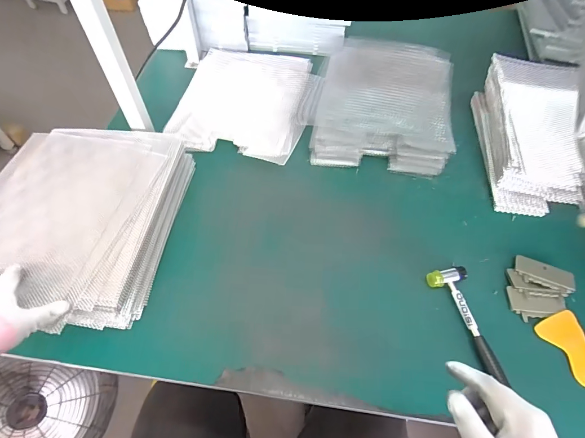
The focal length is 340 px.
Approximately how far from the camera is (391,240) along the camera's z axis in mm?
635

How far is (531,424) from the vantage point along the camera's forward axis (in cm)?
30.7

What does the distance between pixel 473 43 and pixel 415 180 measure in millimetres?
639

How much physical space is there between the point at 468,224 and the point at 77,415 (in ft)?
3.528

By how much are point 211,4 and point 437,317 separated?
0.848m

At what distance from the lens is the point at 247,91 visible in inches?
31.88

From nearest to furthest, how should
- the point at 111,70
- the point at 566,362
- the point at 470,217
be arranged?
the point at 566,362
the point at 111,70
the point at 470,217

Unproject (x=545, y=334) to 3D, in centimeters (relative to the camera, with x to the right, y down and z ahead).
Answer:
(37.9, 17.3, 51.2)

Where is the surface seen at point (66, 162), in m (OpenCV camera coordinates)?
(-0.409, -0.102, 0.622)

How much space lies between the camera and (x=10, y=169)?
60.9cm

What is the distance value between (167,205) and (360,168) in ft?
1.261

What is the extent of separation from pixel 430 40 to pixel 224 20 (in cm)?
67.7

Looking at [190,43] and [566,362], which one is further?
[190,43]

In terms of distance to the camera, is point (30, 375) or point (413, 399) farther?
point (30, 375)

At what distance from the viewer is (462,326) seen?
1.717 ft

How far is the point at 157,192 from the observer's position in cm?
58.6

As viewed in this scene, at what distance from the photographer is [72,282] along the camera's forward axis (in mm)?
486

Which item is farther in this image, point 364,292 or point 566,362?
point 364,292

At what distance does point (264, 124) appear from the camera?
76.5cm

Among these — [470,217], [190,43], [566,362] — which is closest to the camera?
[566,362]

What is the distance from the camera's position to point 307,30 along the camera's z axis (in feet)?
2.896

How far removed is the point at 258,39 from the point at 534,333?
0.877 metres

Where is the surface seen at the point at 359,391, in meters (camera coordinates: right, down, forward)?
(0.117, 0.303, 0.601)
